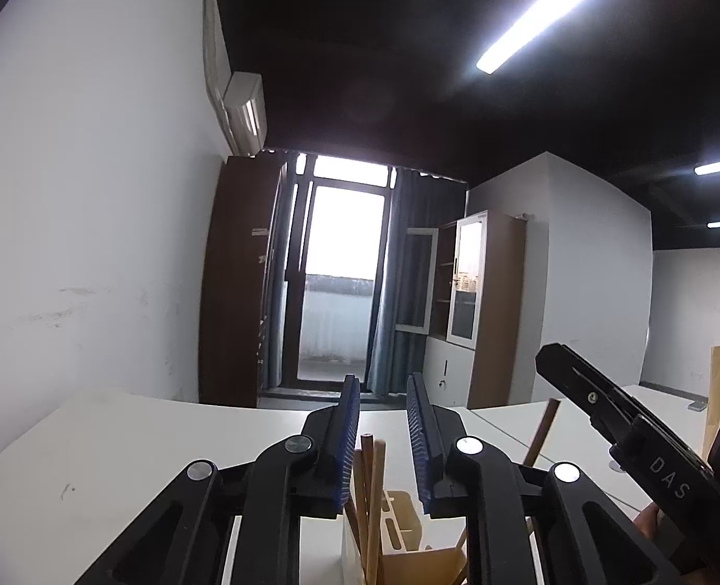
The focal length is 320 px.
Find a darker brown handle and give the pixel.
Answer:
(543, 433)

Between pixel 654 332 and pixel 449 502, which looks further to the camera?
pixel 654 332

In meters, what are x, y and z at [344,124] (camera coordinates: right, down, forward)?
(-0.160, -1.537, 2.680)

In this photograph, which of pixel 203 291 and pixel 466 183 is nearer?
pixel 203 291

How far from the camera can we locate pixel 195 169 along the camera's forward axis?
147.7 centimetres

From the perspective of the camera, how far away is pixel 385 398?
2.959m

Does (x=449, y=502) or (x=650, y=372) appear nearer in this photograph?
(x=449, y=502)

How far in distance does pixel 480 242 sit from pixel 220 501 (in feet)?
7.696

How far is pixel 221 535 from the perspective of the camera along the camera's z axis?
62 mm

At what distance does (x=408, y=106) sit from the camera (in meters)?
2.351

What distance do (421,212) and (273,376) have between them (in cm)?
212.0

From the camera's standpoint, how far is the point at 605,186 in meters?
2.043

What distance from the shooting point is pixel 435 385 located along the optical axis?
255.8cm

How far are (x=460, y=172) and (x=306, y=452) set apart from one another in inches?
131.93

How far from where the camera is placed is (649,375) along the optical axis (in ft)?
9.499

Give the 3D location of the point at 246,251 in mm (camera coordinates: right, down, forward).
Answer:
(-728, -267, 1974)

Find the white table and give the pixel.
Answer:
(115, 465)

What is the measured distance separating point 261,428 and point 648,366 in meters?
4.697

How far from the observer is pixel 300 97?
232.4cm
